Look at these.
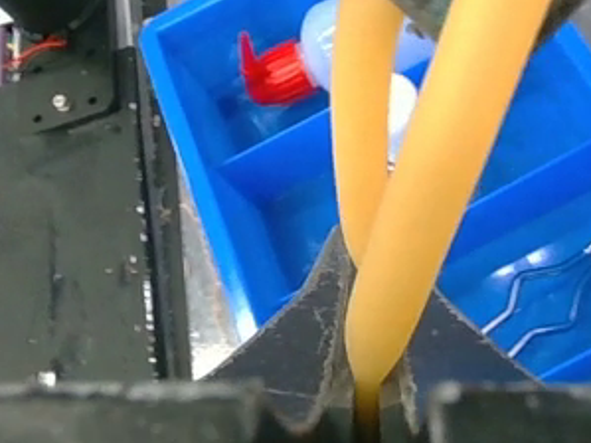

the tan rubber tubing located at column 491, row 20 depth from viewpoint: 0.06 m.
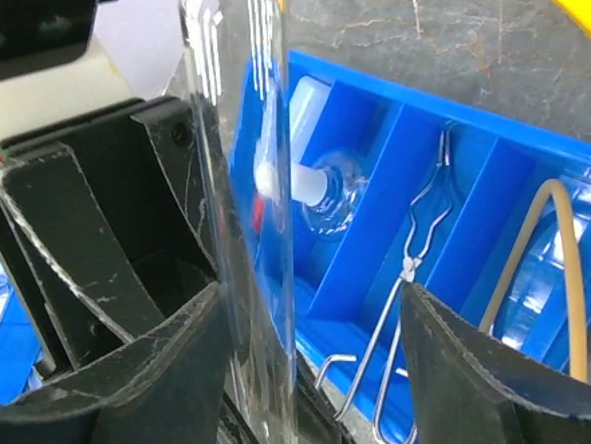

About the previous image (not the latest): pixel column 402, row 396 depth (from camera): 0.08 m.
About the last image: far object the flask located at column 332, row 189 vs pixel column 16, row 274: The flask located at column 332, row 189.
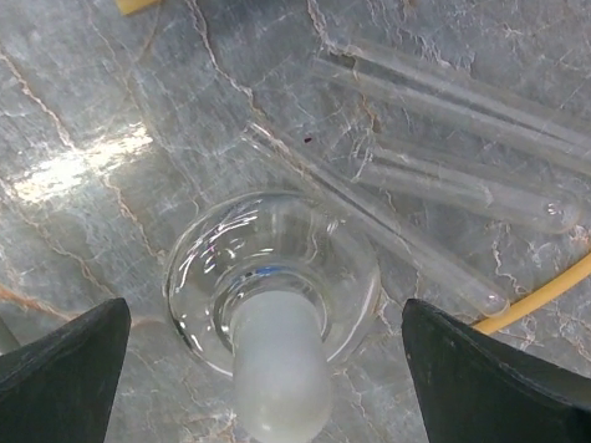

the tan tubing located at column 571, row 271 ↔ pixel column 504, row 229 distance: 0.04 m.
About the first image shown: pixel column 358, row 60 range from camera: 0.09 m.
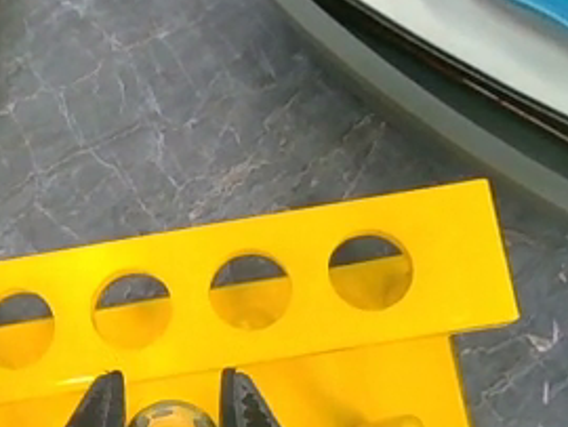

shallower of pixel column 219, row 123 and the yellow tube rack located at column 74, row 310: The yellow tube rack located at column 74, row 310.
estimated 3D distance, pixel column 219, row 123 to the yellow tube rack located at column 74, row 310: 0.13 m.
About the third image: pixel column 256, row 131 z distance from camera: 0.20 m.
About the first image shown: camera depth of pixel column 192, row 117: 0.41 m.
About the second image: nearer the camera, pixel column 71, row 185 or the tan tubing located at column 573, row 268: Pixel column 71, row 185.
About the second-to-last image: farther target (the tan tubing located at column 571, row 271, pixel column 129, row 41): The tan tubing located at column 571, row 271.
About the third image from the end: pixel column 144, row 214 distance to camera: 0.18 m.
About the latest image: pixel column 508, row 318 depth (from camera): 0.22 m.
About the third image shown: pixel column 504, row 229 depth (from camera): 0.22 m.
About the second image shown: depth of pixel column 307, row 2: 0.59 m.
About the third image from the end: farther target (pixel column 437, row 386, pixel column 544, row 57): Pixel column 544, row 57.
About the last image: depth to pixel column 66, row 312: 0.21 m.
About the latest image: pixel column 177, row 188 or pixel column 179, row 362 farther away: Pixel column 177, row 188.
